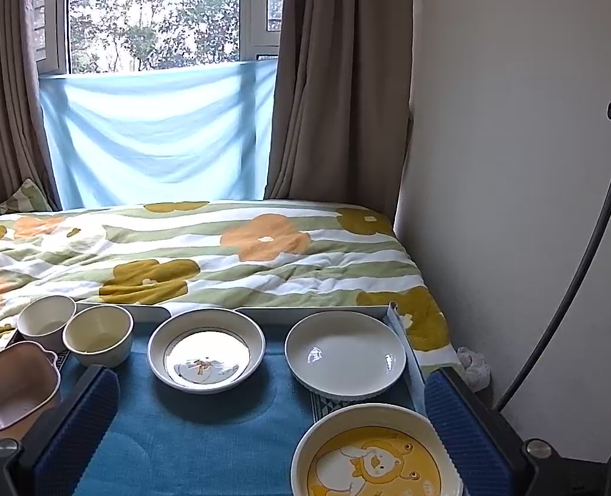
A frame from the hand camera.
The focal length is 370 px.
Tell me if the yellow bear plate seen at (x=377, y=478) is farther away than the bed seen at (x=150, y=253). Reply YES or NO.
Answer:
NO.
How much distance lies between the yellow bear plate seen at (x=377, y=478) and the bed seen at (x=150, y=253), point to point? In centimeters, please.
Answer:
Roughly 103.8 centimeters.
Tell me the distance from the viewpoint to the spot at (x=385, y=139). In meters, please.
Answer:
Roughly 1.573 meters.
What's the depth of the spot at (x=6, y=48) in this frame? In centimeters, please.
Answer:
Roughly 116.0 centimeters.
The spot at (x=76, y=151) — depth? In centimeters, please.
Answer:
Roughly 161.2 centimeters.
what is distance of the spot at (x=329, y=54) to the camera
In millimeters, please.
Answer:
Roughly 1443 millimeters.
